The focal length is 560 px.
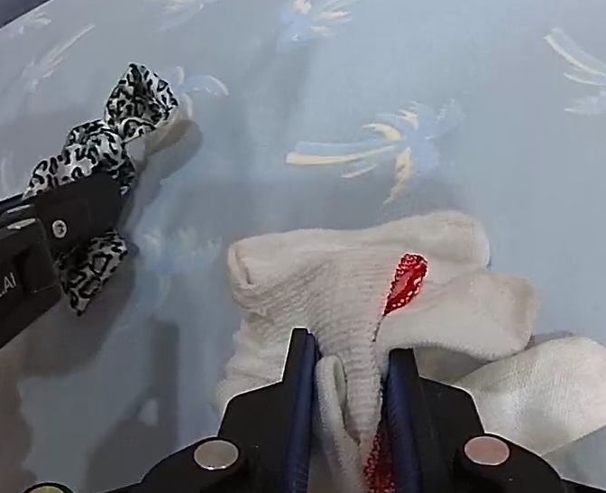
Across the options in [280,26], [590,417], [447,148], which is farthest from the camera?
[280,26]

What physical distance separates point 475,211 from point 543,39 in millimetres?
80

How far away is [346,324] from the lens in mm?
117

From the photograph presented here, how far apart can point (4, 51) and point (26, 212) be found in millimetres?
265

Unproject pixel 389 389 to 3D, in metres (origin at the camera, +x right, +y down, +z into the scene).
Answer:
(0.016, 0.027, 0.103)

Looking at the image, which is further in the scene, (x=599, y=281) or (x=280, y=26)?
(x=280, y=26)

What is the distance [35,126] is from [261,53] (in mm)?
123

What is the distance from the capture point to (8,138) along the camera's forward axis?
0.258m

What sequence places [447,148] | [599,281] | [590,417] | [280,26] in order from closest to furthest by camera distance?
1. [590,417]
2. [599,281]
3. [447,148]
4. [280,26]

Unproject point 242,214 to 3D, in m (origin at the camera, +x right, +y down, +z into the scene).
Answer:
(-0.020, -0.010, 0.180)

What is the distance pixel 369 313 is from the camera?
4.59 inches

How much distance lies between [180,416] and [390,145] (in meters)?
0.104

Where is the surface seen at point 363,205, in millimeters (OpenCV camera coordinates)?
(18, -12, 166)

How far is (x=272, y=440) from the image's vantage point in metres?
0.085

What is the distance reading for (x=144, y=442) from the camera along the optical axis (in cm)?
14.9

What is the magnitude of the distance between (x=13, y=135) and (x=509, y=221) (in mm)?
240

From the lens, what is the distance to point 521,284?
12.5 centimetres

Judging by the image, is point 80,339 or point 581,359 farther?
point 80,339

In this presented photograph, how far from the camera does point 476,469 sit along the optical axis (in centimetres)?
7.4

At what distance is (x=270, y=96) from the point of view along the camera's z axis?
0.676 feet

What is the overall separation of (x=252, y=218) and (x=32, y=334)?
92 millimetres

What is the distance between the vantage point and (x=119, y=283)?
0.182 metres

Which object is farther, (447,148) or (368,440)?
(447,148)
